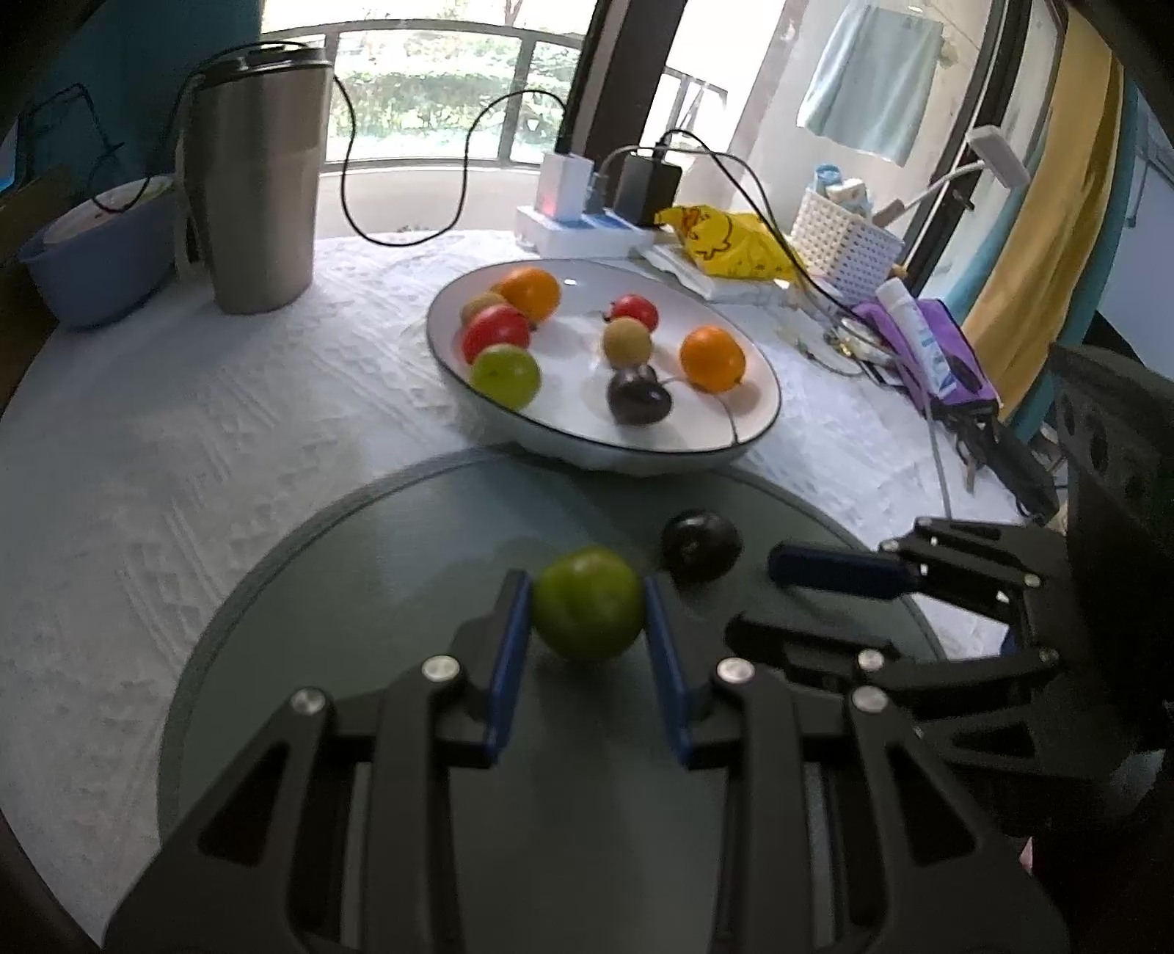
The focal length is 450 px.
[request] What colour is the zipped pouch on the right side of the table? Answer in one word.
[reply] Purple
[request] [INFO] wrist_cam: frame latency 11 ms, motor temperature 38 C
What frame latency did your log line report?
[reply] 11 ms
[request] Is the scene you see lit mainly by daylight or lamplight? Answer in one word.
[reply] Daylight
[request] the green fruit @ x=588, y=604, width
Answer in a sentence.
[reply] To fit around the green fruit @ x=588, y=604, the fingers should spread 31 mm.
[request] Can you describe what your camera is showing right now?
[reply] A gripper holds a round green fruit above a round mat on a table with a white cloth, with a bowl of assorted fruit, a metal tumbler and some chargers behind it near a window.
